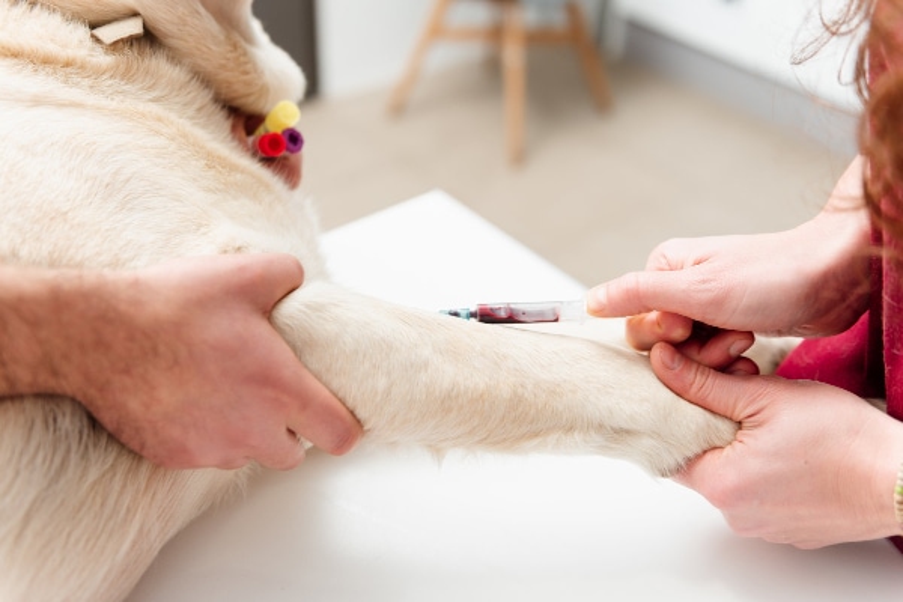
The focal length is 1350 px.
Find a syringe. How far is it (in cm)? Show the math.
Position in the image: (524, 312)
Opposite edges: (441, 312), (586, 310)
Apparent size = √((586 − 441)² + (312 − 310)²) = 145 px
Real size ≈ 7.0 cm
Depth = focal length × real size ÷ apparent size = 1350 × 7.0 ÷ 145 = 65.2 cm
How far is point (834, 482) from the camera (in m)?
0.574
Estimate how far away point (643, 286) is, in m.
0.617
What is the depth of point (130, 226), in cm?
55.1
